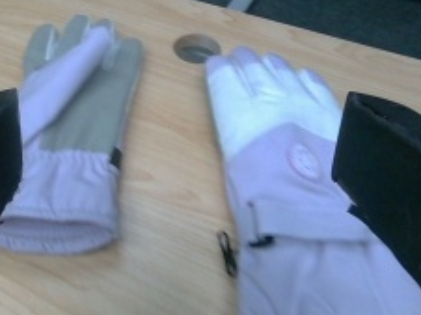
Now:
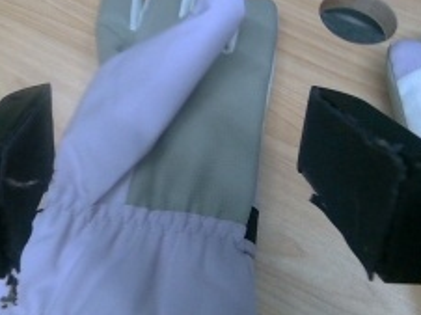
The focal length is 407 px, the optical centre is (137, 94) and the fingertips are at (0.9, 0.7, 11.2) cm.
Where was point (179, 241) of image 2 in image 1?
[68, 163]
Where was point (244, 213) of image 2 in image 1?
[109, 148]
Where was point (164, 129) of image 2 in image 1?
[62, 109]
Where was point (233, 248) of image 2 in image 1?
[100, 165]
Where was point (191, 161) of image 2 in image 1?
[78, 126]
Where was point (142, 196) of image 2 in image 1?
[48, 145]
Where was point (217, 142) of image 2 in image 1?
[95, 115]
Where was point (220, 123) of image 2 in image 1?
[98, 106]
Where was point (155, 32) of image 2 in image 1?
[57, 57]
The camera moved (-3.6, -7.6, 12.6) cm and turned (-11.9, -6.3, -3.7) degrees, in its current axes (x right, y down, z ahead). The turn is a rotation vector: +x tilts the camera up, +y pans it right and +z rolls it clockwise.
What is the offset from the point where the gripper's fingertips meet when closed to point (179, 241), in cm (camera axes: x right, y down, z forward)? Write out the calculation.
Match in image 1: (68, 163)
Lens distortion: small
Without the rotation = (68, 163) rotated by (11.9, 6.3, 3.7) degrees = (113, 74)
Disparity in y = 74 - 241 = -167 px
Pixels from centre = 74 - 94 = -20 px
Depth = (focal length * move down - pixels from centre * move ahead) / disparity = (407 * (-7.6) - (-20) * 12.6) / (-167) = (-3093.2 - (-252)) / (-167) = -2841.2 / (-167) = 17.0 cm
Right of the camera = (x - centre x) * depth / focal length = (179 - 137) * 17.0 / 407 = 1.8 cm
Down from the camera = (y - centre y) * depth / focal length = (241 - 94) * 17.0 / 407 = 6.1 cm
Offset = (right, down, depth) - fingertips = (1.8, 6.1, 17.0) - (0.9, 0.7, 11.2) = (0.9, 5.4, 5.8) cm
Would the fingertips close on that exact spot? no
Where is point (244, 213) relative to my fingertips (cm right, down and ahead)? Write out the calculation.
Match in image 1: (109, 148)
Lens distortion: small
Without the rotation = (109, 148) rotated by (11.9, 6.3, 3.7) degrees = (153, 63)
Disparity in y = 63 - 213 = -150 px
Pixels from centre = 63 - 94 = -31 px
Depth = (focal length * move down - pixels from centre * move ahead) / disparity = (407 * (-7.6) - (-31) * 12.6) / (-150) = (-3093.2 - (-390.6)) / (-150) = -2702.6 / (-150) = 18.0 cm
Right of the camera = (x - centre x) * depth / focal length = (244 - 137) * 18.0 / 407 = 4.7 cm
Down from the camera = (y - centre y) * depth / focal length = (213 - 94) * 18.0 / 407 = 5.3 cm
Offset = (right, down, depth) - fingertips = (4.7, 5.3, 18.0) - (0.9, 0.7, 11.2) = (3.8, 4.6, 6.8) cm
Would the fingertips close on that exact spot? no
